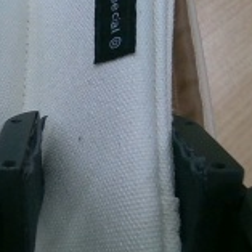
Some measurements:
(1) Next: depth of pixel column 215, row 8 minus depth of the black label at column 114, row 8. Give it in meters. Just the number.
Solution: 0.045
(2) Note to self: check how much farther pixel column 239, row 148 is from the camera than pixel column 79, row 167. Give it in meters. Just the number.
Solution: 0.033
(3) Depth to pixel column 90, row 199, please. Give it in meters. Just the number.
Solution: 0.096
(4) Tell me the distance from the viewpoint to pixel column 87, row 103. Give it in meters. Just the number.
Solution: 0.107
(5) Estimate the distance from the camera to pixel column 206, row 37. Give it in meters. Just the number.
Solution: 0.152
(6) Depth reading at pixel column 170, row 209 in meters? Just the number.
Solution: 0.087
